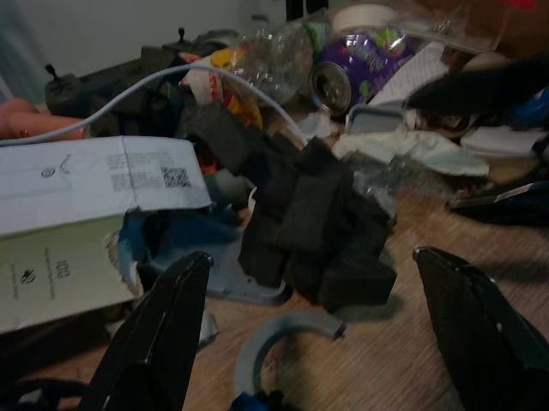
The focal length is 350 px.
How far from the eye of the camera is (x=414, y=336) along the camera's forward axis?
19.2 centimetres

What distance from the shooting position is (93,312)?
203 mm

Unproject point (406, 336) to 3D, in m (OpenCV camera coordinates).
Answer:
(0.070, 0.075, 0.193)

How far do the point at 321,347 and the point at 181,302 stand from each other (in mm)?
130

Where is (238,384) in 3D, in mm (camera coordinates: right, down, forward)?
(-21, 90, 169)

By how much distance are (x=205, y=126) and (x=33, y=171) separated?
98mm

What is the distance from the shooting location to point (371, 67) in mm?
324

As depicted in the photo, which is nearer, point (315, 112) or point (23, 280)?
point (23, 280)

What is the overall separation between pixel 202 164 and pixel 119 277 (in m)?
0.118

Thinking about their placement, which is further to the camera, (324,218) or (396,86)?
(396,86)

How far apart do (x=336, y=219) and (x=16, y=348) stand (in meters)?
0.185

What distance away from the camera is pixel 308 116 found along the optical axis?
342mm

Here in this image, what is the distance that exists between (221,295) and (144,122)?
150 millimetres

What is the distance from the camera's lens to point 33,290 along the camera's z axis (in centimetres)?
16.5

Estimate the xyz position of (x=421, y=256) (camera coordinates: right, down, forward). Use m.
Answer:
(0.043, 0.016, 0.105)

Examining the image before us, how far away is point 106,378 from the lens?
6.2 cm

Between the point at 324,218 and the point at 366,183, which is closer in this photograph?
the point at 324,218

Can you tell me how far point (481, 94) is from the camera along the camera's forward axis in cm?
19.4

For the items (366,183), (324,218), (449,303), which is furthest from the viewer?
(366,183)

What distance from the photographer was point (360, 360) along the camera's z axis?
185 millimetres

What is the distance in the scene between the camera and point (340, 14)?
16.00 inches

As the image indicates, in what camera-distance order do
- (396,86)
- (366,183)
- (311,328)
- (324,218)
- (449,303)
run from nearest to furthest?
(449,303) < (324,218) < (311,328) < (366,183) < (396,86)

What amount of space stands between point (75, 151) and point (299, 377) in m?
0.181
